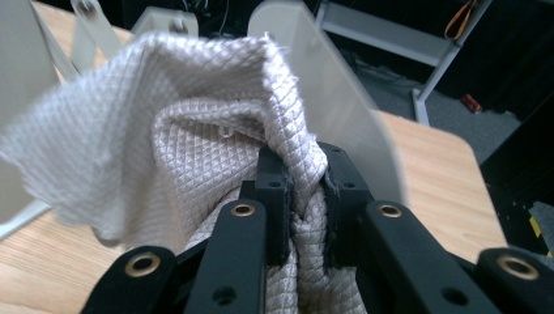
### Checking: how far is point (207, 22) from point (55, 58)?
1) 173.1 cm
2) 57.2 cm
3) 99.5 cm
1) 173.1 cm

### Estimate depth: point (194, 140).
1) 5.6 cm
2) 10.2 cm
2) 10.2 cm

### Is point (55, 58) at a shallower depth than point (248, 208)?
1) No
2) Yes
1) No

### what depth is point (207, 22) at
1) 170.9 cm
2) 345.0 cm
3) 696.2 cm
1) 170.9 cm

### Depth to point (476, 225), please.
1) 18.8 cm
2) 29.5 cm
2) 29.5 cm

